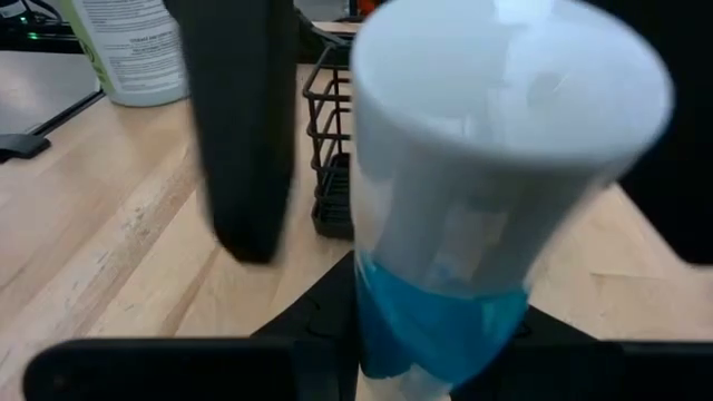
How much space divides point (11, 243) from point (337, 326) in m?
0.29

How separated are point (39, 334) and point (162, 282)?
0.06 metres

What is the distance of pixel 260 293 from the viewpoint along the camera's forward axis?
0.679 feet

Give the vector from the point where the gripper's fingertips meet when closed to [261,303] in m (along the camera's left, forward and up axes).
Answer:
(0.065, 0.093, -0.039)

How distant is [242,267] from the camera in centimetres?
22.1

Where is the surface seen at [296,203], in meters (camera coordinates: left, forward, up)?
(0.046, 0.266, -0.001)

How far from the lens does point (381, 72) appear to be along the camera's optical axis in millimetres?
49

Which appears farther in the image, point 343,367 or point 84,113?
point 84,113

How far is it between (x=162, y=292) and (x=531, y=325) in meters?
0.21

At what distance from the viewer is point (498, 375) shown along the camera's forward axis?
0.06 metres

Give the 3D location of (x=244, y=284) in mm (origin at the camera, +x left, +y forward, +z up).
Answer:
(67, 212, -49)

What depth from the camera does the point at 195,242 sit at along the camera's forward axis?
23.7 centimetres

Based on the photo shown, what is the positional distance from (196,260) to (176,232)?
3.3 centimetres

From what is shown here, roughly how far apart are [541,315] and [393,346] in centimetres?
2.8

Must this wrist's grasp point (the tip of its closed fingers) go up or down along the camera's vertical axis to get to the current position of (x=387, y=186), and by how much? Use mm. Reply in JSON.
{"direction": "up", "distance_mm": 21}

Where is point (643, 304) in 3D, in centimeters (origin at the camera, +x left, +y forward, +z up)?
(-16.0, 20.0, -5.8)

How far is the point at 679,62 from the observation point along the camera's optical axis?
43mm

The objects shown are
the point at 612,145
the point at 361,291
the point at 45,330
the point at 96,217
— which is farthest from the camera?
the point at 96,217

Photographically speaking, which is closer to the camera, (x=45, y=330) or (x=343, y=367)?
(x=343, y=367)

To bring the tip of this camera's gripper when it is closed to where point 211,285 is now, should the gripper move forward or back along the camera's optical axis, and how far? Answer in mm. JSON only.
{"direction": "forward", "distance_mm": 102}

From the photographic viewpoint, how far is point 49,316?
19.6 cm

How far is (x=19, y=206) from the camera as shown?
26.4cm

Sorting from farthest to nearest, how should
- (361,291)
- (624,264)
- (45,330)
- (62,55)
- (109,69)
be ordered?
(62,55)
(109,69)
(624,264)
(45,330)
(361,291)

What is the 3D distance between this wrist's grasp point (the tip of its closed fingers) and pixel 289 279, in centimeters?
12.0

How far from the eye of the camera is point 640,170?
1.85 inches

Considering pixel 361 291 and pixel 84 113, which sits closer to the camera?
pixel 361 291

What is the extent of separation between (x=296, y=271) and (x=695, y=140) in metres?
0.20
